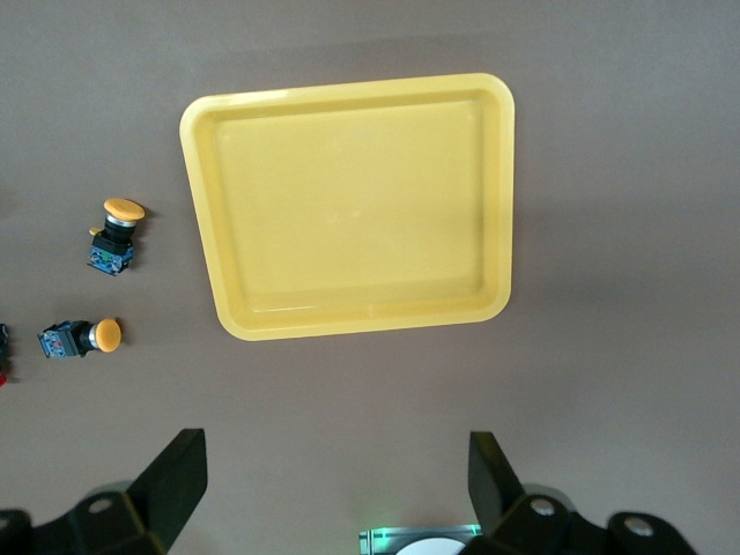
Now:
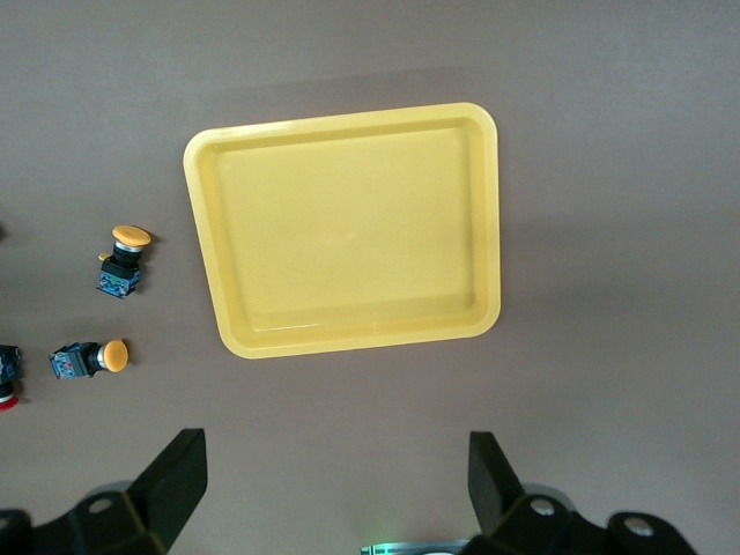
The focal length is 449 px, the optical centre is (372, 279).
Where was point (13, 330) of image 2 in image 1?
out of view
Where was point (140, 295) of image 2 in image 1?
[134, 272]
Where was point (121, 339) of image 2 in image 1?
[114, 318]
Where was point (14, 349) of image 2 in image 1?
[1, 327]
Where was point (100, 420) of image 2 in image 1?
[92, 401]
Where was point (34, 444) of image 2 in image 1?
[24, 424]
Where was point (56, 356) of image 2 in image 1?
[45, 335]
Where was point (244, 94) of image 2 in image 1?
[245, 58]
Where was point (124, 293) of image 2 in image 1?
[116, 269]
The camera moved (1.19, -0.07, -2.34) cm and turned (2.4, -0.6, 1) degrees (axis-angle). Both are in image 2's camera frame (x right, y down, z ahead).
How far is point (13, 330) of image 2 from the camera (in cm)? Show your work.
In image 1: out of view, so can't triangulate
Depth ≈ 55.2 cm
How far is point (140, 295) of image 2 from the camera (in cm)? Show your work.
In image 1: (134, 272)
Lens distortion: small
Corrected for the turn = (134, 272) rotated by (-2.4, 0.6, -1) degrees = (140, 295)
Parallax in x = 140 − 140 = 0 px, too small to triangulate
Depth ≈ 54.3 cm
